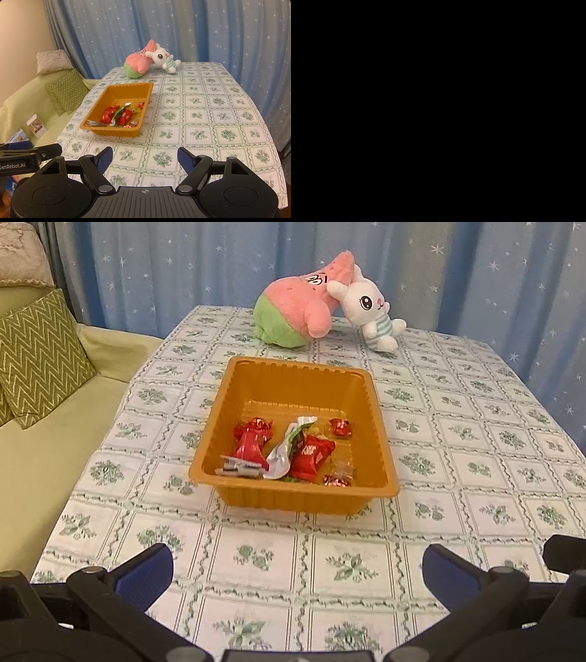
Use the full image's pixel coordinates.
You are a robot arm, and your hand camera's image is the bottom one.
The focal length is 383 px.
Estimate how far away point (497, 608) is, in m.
0.073
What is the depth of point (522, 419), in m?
0.645
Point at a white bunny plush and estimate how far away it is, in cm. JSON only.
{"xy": [371, 309], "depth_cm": 72.4}
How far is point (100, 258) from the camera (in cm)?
115.8
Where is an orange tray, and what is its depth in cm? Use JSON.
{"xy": [362, 391], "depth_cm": 55.9}
